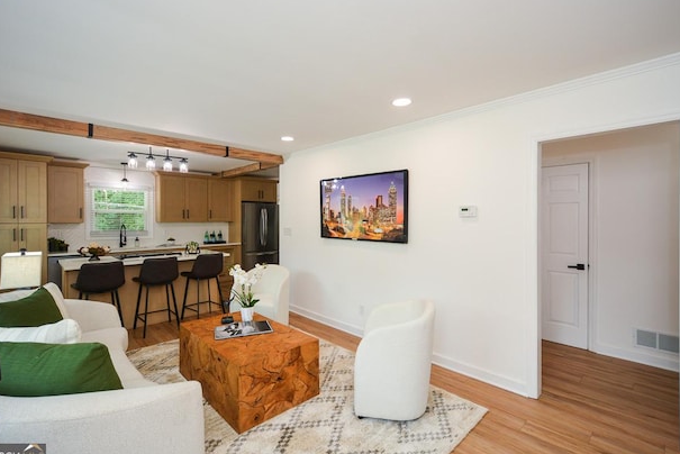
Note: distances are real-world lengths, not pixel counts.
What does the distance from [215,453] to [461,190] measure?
9.16 feet

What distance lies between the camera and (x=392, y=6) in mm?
1572

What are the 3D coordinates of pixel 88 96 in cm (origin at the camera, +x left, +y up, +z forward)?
(203, 106, 266)

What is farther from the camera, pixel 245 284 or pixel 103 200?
pixel 103 200

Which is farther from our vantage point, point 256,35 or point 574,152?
point 574,152

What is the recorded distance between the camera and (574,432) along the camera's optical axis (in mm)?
2265

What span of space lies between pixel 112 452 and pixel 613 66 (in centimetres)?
344

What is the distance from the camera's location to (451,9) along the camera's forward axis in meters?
1.61

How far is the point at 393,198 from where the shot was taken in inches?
145

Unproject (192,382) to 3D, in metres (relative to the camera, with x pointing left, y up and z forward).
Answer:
(0.70, -0.74, 1.58)

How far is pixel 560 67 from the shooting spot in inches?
88.4

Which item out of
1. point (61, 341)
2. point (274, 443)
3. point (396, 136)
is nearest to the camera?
point (61, 341)

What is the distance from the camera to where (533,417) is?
244cm

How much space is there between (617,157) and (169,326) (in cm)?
555

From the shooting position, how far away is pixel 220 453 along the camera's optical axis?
2006mm

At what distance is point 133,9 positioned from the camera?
5.15 feet

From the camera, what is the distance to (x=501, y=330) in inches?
114

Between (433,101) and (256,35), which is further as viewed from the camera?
(433,101)

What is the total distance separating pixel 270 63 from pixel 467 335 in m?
2.81

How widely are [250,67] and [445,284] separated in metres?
2.53

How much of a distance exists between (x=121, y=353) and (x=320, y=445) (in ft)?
5.29

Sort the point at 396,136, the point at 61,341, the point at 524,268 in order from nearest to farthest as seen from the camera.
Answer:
the point at 61,341, the point at 524,268, the point at 396,136

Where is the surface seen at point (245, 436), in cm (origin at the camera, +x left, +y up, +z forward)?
(62, -137, 217)
